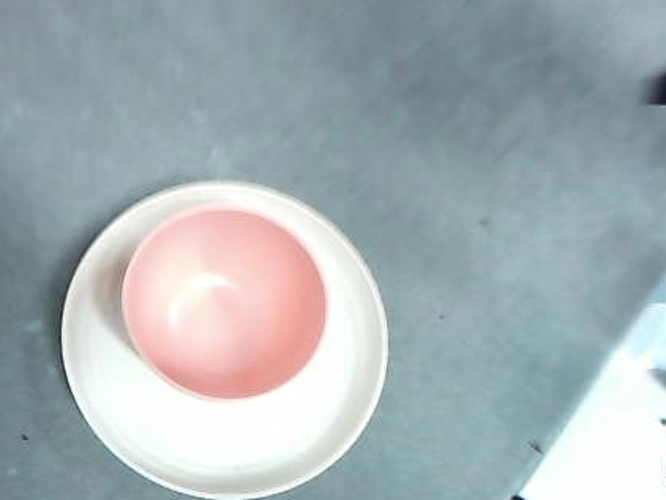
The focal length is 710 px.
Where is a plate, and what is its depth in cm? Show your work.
Location: (264, 444)
Opposite edges: (62, 340), (387, 340)
Apparent size = 387 - 62 = 325 px
Real size ≈ 20.1 cm
Depth = focal length · real size / apparent size = 710 · 20.1 / 325 = 43.9 cm
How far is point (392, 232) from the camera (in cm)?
50.2
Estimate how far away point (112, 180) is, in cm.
47.9
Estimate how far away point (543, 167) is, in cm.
53.5
